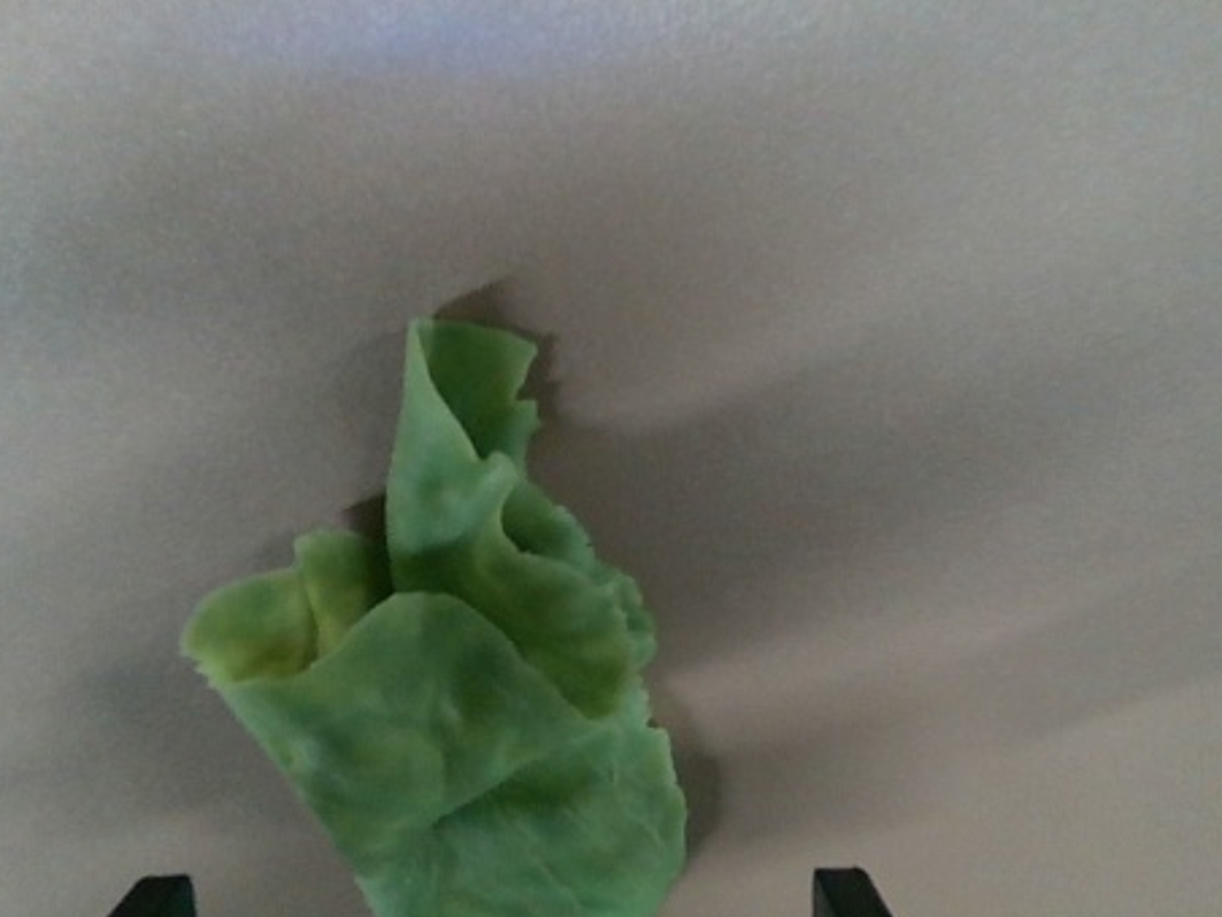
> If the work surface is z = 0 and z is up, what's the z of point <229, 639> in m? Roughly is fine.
approx. 0.02 m
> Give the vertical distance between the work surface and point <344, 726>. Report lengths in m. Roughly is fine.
approx. 0.03 m
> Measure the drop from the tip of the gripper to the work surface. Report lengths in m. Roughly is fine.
approx. 0.03 m
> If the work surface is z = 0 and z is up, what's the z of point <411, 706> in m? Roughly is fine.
approx. 0.03 m
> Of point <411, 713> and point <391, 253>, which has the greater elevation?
point <411, 713>
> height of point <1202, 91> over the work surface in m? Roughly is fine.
approx. 0.00 m
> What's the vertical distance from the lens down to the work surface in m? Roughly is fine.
approx. 0.15 m
